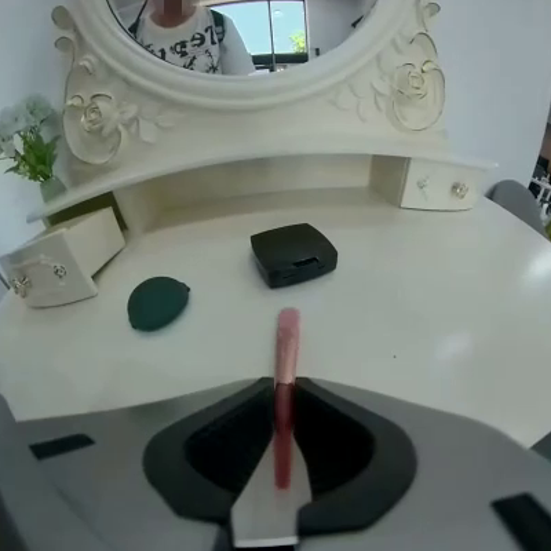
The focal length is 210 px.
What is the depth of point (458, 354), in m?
0.11
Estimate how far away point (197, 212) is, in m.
0.31
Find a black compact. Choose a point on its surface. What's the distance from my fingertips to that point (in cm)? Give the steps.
Where the fingertips would meet: pixel (269, 372), depth ≈ 10.7 cm
Black compact: pixel (295, 252), depth ≈ 17.3 cm
Forward = object depth - fingertip depth = 17.3 - 10.7 = 6.6 cm
Right of the fingertips ≈ 1.8 cm
Down from the fingertips ≈ -7.2 cm
Straight-line distance = √(forward² + right² + down²) = √(6.6² + 1.8² + (-7.2)²) = 9.9 cm
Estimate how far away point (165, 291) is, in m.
0.16
